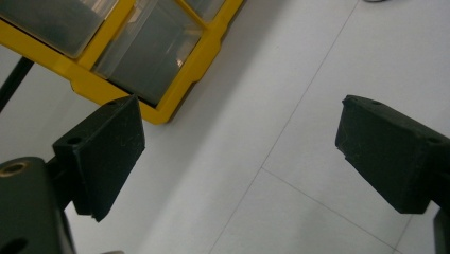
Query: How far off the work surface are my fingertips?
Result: The drop is 3.2 inches.
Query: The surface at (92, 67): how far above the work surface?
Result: It's 4.2 inches up.
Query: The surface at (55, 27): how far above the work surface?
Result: It's 5.8 inches up.
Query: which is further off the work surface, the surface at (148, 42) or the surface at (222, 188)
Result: The surface at (148, 42) is higher.
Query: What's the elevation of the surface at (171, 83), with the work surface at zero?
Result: Its height is 1.0 inches.
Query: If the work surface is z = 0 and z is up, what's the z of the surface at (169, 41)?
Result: It's 2.2 inches up.
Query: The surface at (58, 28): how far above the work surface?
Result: It's 5.7 inches up.
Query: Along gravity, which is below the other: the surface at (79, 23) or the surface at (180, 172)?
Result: It's the surface at (180, 172).
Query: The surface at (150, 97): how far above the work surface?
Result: Its height is 1.5 inches.
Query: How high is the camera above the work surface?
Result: It's 6.1 inches up.
